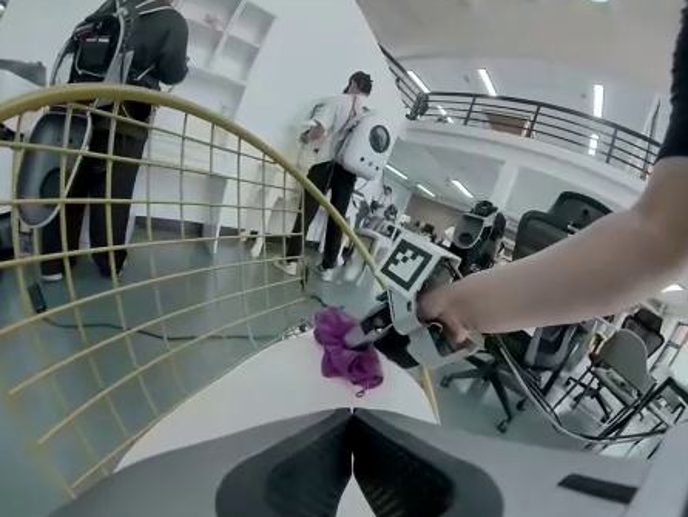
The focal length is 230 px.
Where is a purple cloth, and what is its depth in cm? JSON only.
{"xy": [361, 368], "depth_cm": 32.0}
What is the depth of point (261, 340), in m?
1.007
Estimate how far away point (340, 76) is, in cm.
177.9
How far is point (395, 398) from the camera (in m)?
0.331
